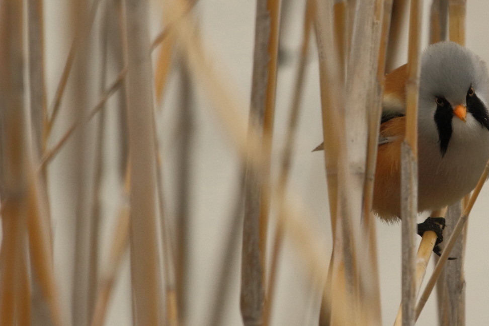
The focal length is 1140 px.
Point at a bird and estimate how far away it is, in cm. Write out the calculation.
Position in the image: (439, 133)
Opposite edges: (418, 232), (465, 47)
Size in pixels = √((465 - 418)² + (232 - 47)²) = 191 px
Physical size ≈ 6.5 cm
Depth = focal length · physical size / size in pixels = 1140 · 6.5 / 191 = 38.8 cm
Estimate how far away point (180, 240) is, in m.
0.344
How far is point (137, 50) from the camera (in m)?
0.252
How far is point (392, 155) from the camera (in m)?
0.393
